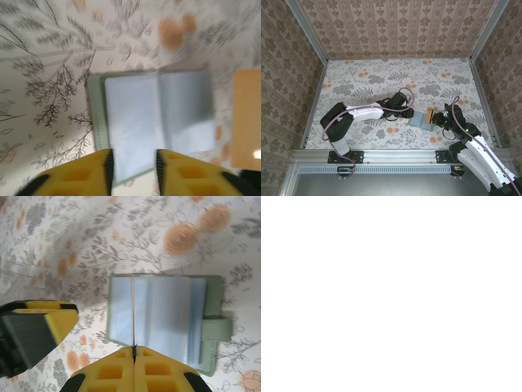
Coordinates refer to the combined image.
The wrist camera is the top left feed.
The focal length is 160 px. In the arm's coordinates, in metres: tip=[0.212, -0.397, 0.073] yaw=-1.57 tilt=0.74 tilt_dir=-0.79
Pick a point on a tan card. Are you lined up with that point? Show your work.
Tan card: at (246, 118)
Spot straight below the gripper: (100, 140)
Error right in the image ≈ 0.097 m
Error up in the image ≈ 0.018 m
Image right, in the arm's axes = (cos(yaw), sin(yaw)) = (cos(-1.57), sin(-1.57)) = (0.001, -1.000)
Image up, in the arm's axes = (-sin(yaw), cos(yaw)) = (1.000, 0.001)
Move = error right · image right + error up · image up = 0.097 · (0.001, -1.000) + 0.018 · (1.000, 0.001) = (0.018, -0.097) m
Goal = tip + move = (0.212, -0.397) + (0.018, -0.097) = (0.230, -0.494) m
Length of the move = √(0.018² + (-0.097)²) = 0.099 m
Lined up (within 0.02 m)? 0.099 ≥ 0.02, so no
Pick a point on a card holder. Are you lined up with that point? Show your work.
Card holder: at (159, 122)
Spot straight below the gripper: (100, 140)
Error right in the image ≈ 0.066 m
Error up in the image ≈ 0.011 m
Image right, in the arm's axes = (cos(yaw), sin(yaw)) = (cos(-1.57), sin(-1.57)) = (0.001, -1.000)
Image up, in the arm's axes = (-sin(yaw), cos(yaw)) = (1.000, 0.001)
Move = error right · image right + error up · image up = 0.066 · (0.001, -1.000) + 0.011 · (1.000, 0.001) = (0.011, -0.066) m
Goal = tip + move = (0.212, -0.397) + (0.011, -0.066) = (0.223, -0.463) m
Length of the move = √(0.011² + (-0.066)²) = 0.067 m
Lined up (within 0.02 m)? 0.067 ≥ 0.02, so no
